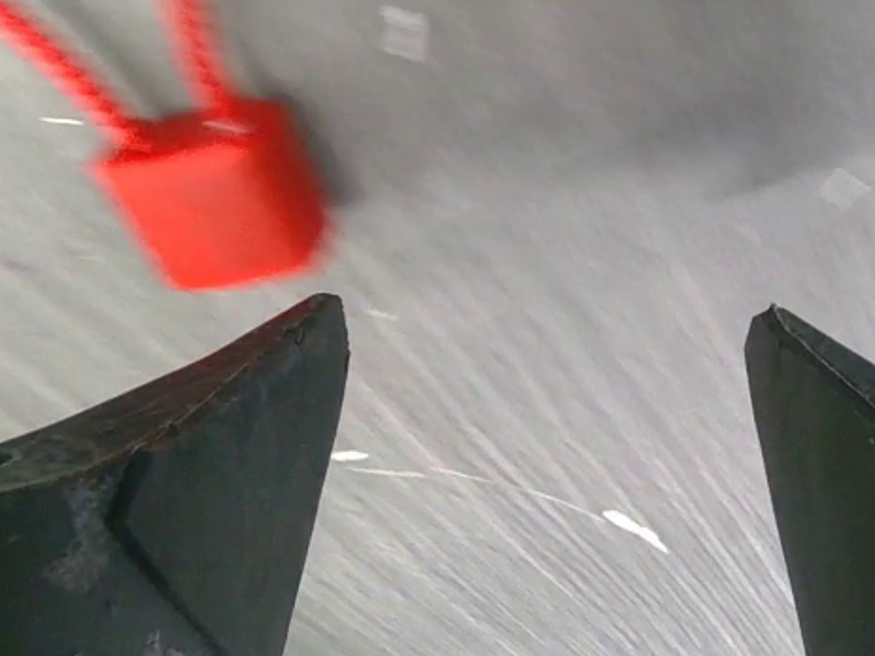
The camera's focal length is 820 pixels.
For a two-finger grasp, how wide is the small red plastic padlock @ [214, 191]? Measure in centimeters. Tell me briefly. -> I'd estimate 3.5 cm.
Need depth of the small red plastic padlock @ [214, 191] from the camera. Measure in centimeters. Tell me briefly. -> Its depth is about 14.7 cm.
